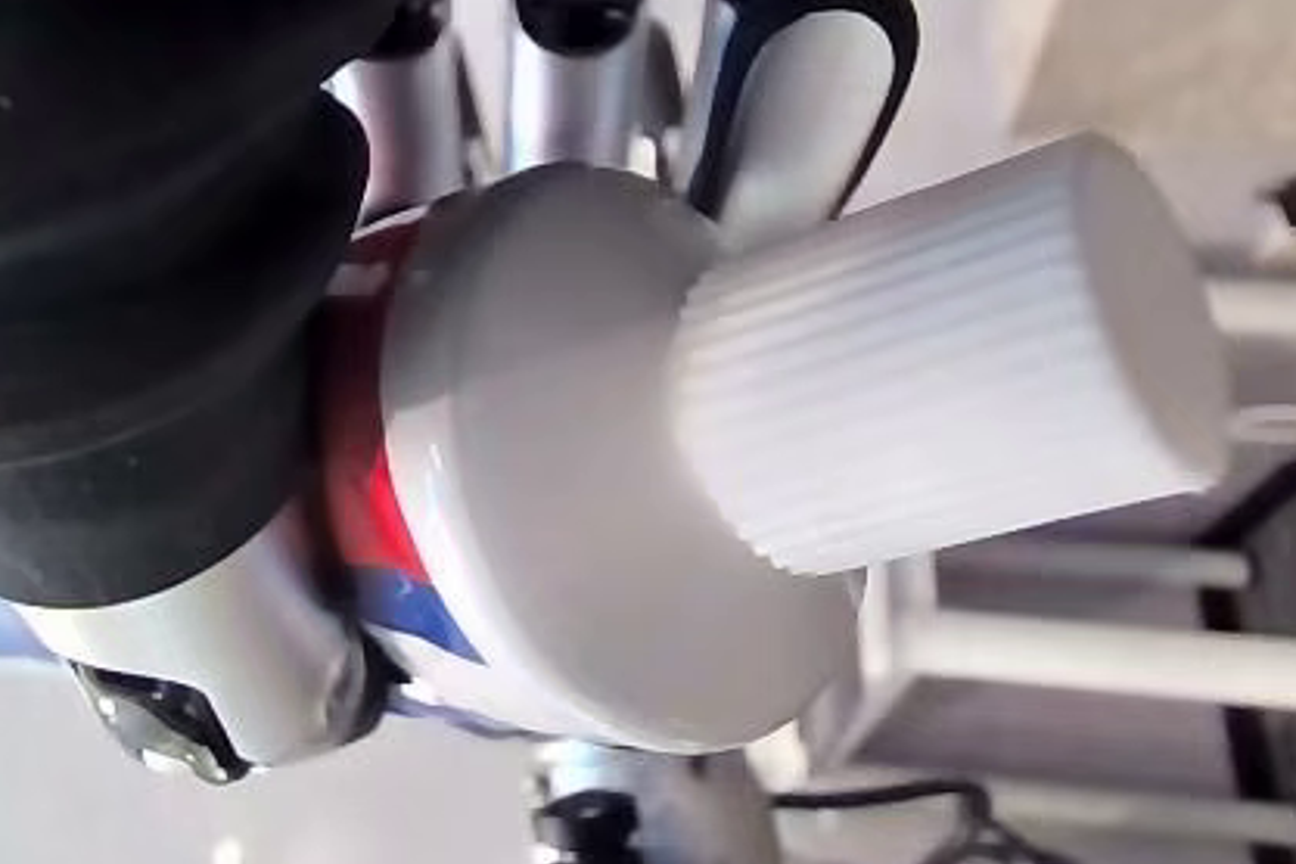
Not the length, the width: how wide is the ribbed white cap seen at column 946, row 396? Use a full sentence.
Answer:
The real width of the ribbed white cap seen at column 946, row 396 is roughly 2.8 cm.
